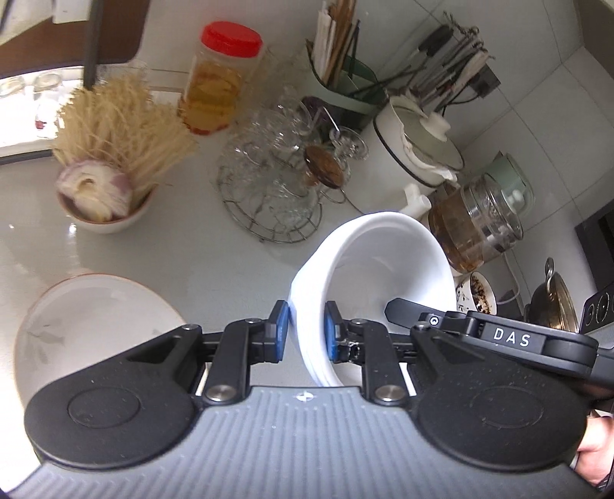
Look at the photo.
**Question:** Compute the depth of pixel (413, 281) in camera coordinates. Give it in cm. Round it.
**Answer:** Roughly 20 cm.

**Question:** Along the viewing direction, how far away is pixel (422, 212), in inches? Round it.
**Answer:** Roughly 17 in.

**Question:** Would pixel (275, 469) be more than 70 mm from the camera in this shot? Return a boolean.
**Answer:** False

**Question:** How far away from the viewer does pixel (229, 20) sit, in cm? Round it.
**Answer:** Roughly 34 cm.

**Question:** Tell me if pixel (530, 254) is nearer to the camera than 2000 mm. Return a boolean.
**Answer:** True

